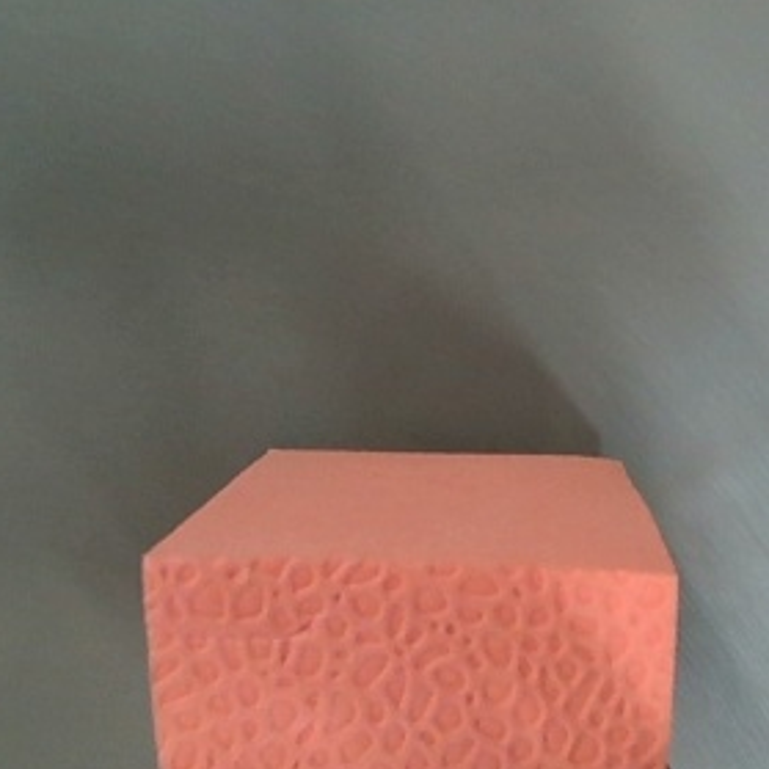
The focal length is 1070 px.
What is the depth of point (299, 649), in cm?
11.8
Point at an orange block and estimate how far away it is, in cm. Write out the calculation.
Location: (417, 649)
Endpoints: (157, 745), (664, 755)
Size in pixels = √((664 - 157)² + (755 - 745)²) = 507 px
Actual size ≈ 5.7 cm
Depth = focal length · actual size / size in pixels = 1070 · 5.7 / 507 = 12.0 cm
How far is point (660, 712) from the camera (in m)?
0.119
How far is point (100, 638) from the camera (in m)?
0.195
